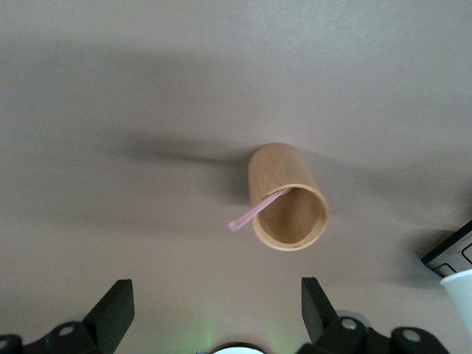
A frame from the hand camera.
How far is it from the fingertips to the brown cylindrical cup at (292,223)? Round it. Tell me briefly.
About 7 in.
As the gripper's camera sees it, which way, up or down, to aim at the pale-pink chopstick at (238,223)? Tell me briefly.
Should be up.
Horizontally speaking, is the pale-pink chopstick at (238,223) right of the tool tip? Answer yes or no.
Yes.
